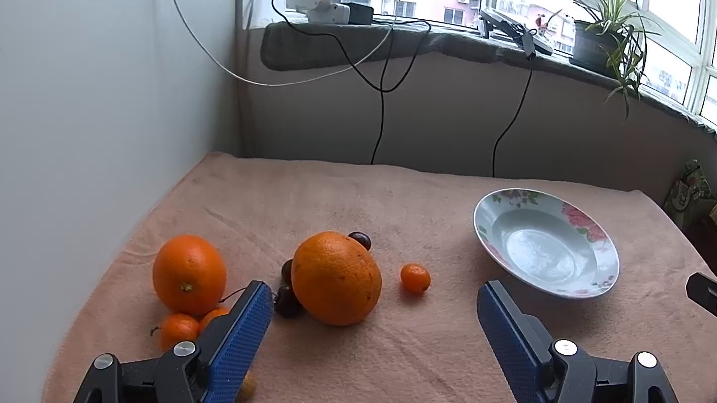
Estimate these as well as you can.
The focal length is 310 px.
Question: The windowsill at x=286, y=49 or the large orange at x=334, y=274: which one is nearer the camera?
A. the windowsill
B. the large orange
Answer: B.

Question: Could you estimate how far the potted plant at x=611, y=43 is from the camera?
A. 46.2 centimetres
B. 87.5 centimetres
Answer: A.

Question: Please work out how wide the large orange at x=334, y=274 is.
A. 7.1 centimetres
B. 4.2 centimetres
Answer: A.

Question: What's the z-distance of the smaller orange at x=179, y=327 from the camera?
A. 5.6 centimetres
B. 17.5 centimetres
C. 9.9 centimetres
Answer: B.

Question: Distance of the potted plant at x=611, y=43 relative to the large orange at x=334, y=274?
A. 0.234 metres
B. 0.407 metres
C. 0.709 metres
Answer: C.

